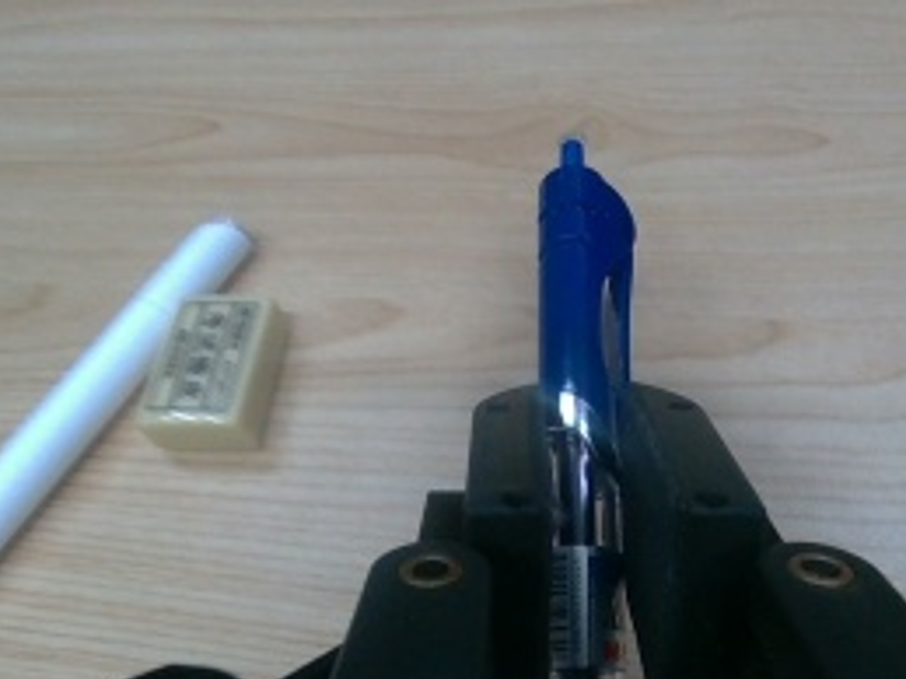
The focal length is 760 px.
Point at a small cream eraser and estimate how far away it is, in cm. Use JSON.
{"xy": [215, 365], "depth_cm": 15.6}
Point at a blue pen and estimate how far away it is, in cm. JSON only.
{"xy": [585, 225], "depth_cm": 12.3}
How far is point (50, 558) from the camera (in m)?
0.152
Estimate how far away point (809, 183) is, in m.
0.178
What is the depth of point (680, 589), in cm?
7.7
